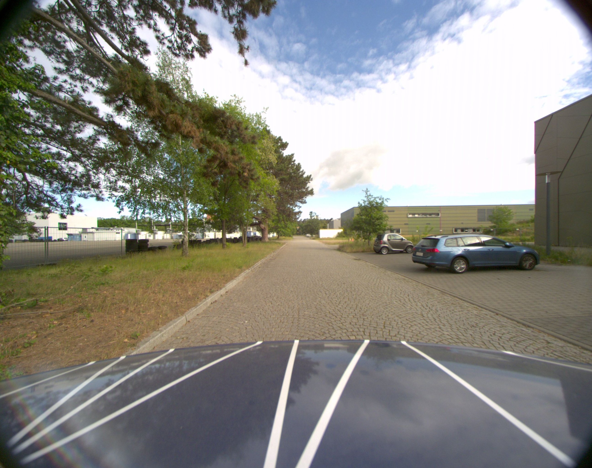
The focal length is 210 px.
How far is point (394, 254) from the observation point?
15.9 metres

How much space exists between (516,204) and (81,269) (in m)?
103

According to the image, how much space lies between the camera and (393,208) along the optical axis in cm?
7006

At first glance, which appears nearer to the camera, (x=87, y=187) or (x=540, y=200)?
(x=87, y=187)

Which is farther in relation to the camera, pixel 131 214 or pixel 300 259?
pixel 300 259

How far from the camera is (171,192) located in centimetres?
1139

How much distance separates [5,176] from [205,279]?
4440 millimetres

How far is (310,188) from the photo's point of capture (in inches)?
1067

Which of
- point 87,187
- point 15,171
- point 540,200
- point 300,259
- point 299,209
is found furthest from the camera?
point 299,209

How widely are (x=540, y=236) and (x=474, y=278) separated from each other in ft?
50.0

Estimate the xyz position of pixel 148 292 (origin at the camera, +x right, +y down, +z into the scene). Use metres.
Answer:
(-3.67, 1.38, 5.13)

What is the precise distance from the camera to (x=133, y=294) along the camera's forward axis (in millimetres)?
4738

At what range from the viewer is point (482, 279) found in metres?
7.36

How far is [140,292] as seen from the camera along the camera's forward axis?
4910 millimetres

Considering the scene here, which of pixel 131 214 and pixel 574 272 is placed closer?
pixel 574 272

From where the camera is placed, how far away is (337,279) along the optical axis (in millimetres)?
7574

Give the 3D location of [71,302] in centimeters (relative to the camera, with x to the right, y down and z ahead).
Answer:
(-444, 131, 410)

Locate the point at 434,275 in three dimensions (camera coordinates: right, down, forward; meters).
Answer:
(5.51, 1.59, 8.33)

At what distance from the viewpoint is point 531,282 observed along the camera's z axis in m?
6.72

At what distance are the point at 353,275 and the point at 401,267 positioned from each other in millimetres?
3566

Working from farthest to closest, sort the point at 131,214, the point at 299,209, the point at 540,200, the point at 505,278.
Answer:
the point at 299,209, the point at 540,200, the point at 131,214, the point at 505,278

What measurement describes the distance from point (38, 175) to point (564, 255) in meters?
17.3

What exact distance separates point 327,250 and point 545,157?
719 inches
